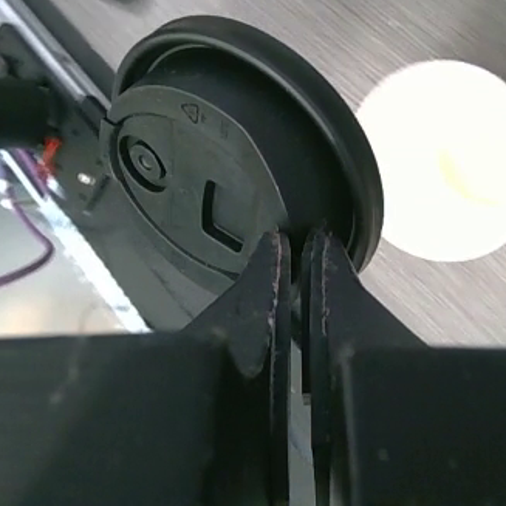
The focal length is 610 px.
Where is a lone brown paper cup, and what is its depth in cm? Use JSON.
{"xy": [452, 161], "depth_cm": 35.9}
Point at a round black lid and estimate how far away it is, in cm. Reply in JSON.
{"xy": [215, 166], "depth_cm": 15.1}
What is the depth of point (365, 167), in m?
0.144
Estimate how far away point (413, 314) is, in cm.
38.1
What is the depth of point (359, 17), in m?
0.380
